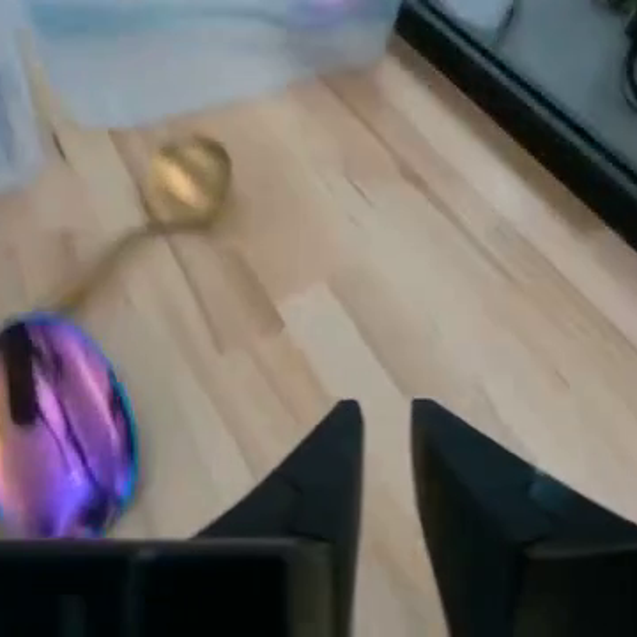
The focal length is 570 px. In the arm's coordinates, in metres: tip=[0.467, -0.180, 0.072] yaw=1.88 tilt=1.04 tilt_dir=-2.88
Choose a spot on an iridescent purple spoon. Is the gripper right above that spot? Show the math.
Iridescent purple spoon: at (50, 409)
Spot straight below the gripper: (355, 543)
Gap right in the picture ≈ -0.081 m
Gap up in the picture ≈ 0.017 m
Picture right, in the arm's axes = (cos(yaw), sin(yaw)) = (cos(1.88), sin(1.88)) = (-0.304, 0.953)
Picture up, in the arm's axes = (-sin(yaw), cos(yaw)) = (-0.953, -0.304)
Move = gap right × picture right + gap up × picture up = -0.081 × (-0.304, 0.953) + 0.017 × (-0.953, -0.304) = (0.008, -0.082) m
New position = tip + move = (0.467, -0.180) + (0.008, -0.082) = (0.475, -0.262) m
Length of the move = √(0.008² + (-0.082)²) = 0.082 m
Lined up (within 0.02 m)? 0.082 ≥ 0.02, so no
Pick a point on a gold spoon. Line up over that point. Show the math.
Gold spoon: at (188, 184)
Spot straight below the gripper: (355, 543)
Gap right in the picture ≈ -0.068 m
Gap up in the picture ≈ 0.133 m
Picture right, in the arm's axes = (cos(yaw), sin(yaw)) = (cos(1.88), sin(1.88)) = (-0.304, 0.953)
Picture up, in the arm's axes = (-sin(yaw), cos(yaw)) = (-0.953, -0.304)
Move = gap right × picture right + gap up × picture up = -0.068 × (-0.304, 0.953) + 0.133 × (-0.953, -0.304) = (-0.106, -0.105) m
New position = tip + move = (0.467, -0.180) + (-0.106, -0.105) = (0.361, -0.285) m
Length of the move = √((-0.106)² + (-0.105)²) = 0.149 m
Already lined up (within 0.02 m)? 0.149 ≥ 0.02, so no
